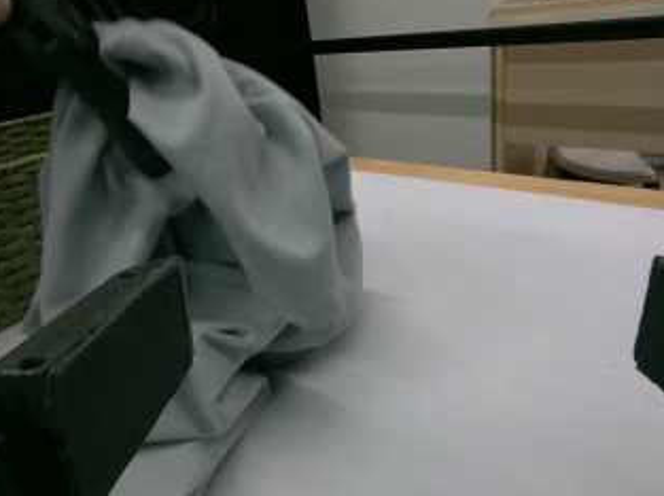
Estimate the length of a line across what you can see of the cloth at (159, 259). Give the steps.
True span ≈ 17.0 cm
Edges: (43, 246), (359, 283)
Span in pixels = √((359 - 43)² + (283 - 246)²) = 318 px
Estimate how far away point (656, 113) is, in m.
1.29
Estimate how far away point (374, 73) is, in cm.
170.0
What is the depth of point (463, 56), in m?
1.50
